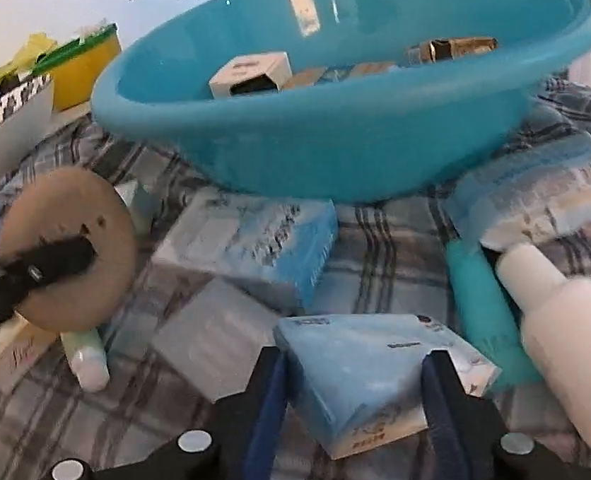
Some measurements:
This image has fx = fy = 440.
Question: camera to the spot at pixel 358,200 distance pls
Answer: 0.231 metres

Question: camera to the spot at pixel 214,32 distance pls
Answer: 0.368 metres

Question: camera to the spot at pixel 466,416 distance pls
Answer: 0.084 metres

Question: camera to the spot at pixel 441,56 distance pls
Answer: 0.281 metres

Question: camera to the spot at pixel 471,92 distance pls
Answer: 0.141 metres

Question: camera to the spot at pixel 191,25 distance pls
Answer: 0.357 metres

